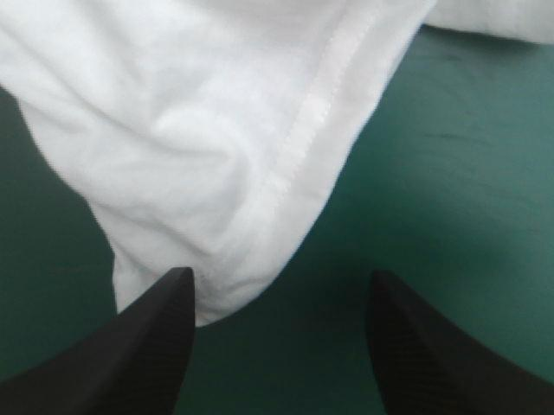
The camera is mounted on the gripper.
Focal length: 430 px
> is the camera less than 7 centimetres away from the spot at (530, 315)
No
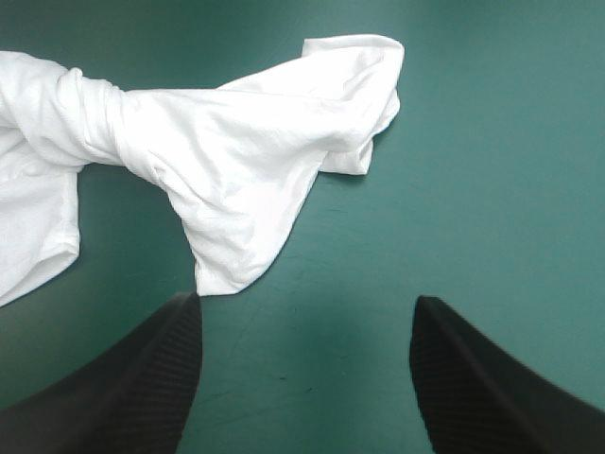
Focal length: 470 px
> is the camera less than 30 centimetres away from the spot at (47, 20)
No
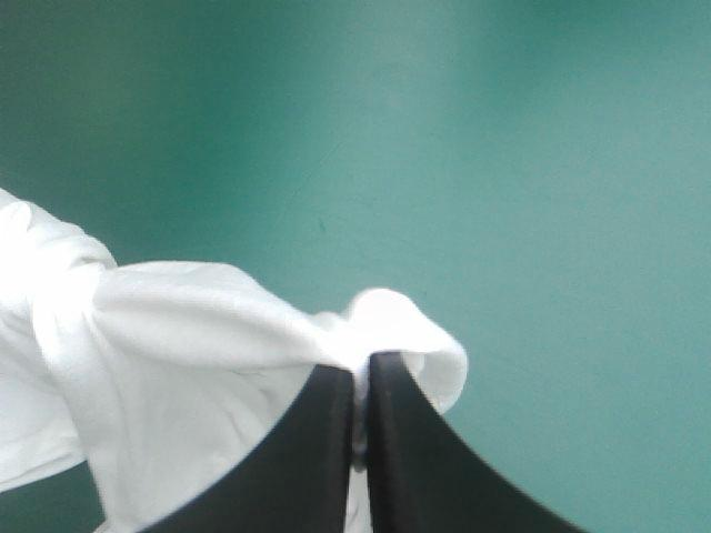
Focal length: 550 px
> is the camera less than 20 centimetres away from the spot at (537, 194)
No
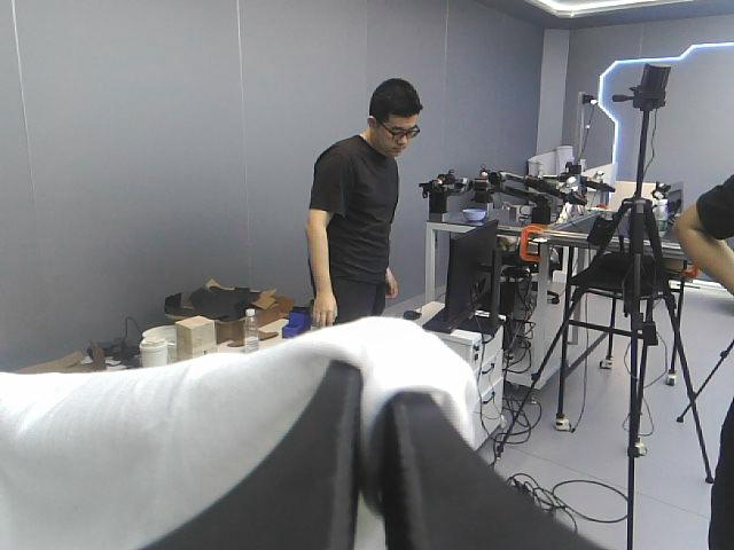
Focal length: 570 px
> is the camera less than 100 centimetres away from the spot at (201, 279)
No
